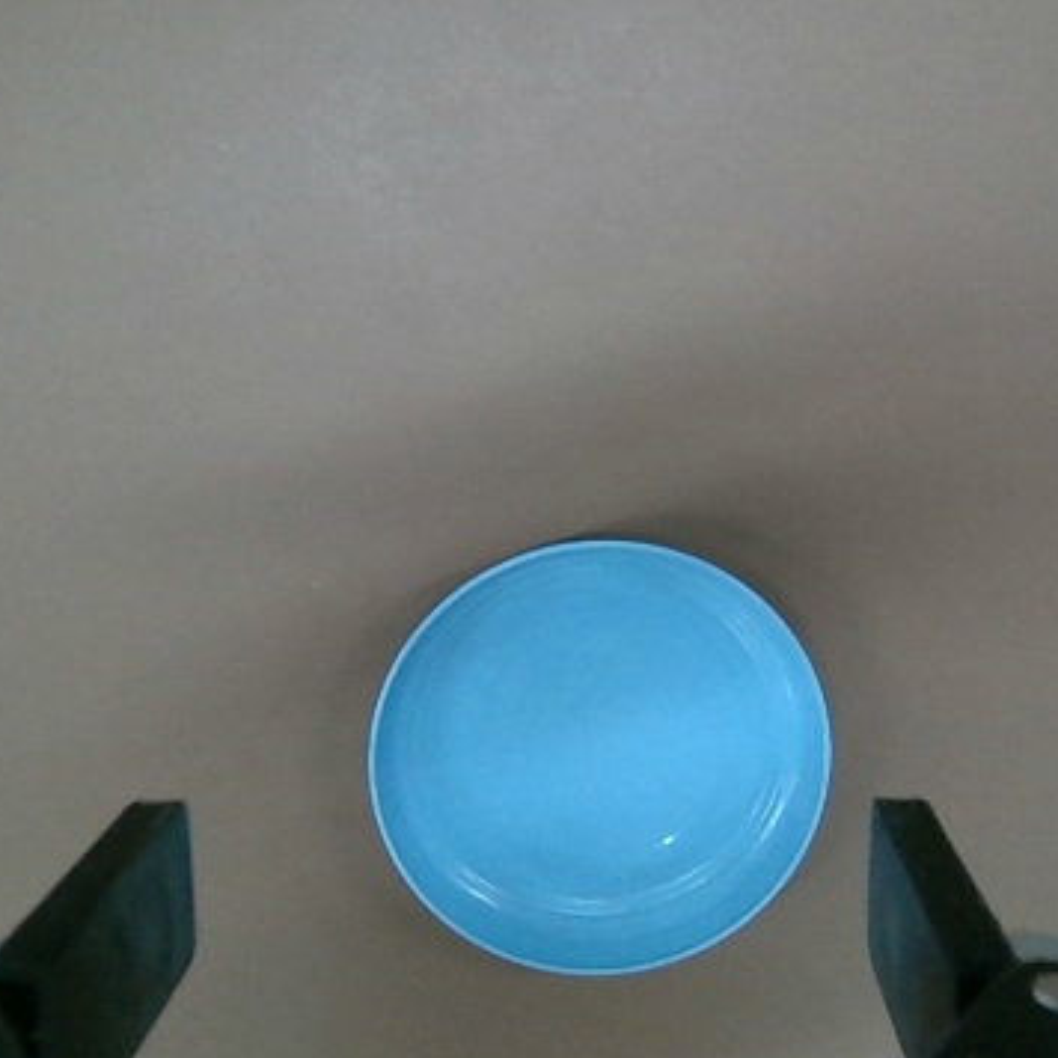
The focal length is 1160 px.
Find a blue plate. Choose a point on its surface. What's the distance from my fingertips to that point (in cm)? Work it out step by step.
Where the fingertips would meet: pixel (534, 826), depth ≈ 16.4 cm
Blue plate: pixel (601, 726), depth ≈ 50.9 cm
Forward = object depth - fingertip depth = 50.9 - 16.4 = 34.5 cm
Right of the fingertips ≈ 0.8 cm
Down from the fingertips ≈ 8.6 cm
Straight-line distance = √(forward² + right² + down²) = √(34.5² + 0.8² + 8.6²) = 35.6 cm
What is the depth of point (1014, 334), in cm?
50.3
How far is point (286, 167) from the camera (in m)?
0.475
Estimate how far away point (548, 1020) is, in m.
0.532
